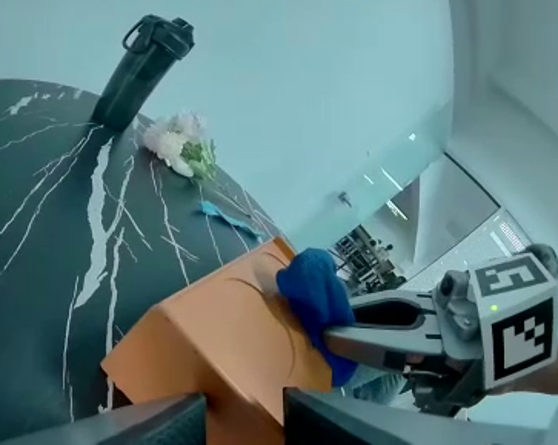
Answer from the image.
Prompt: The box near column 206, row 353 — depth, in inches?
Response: Roughly 3.9 in.

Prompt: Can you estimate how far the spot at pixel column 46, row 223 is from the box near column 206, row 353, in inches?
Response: Roughly 6.8 in.

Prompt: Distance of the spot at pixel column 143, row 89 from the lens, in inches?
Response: Roughly 13.4 in.

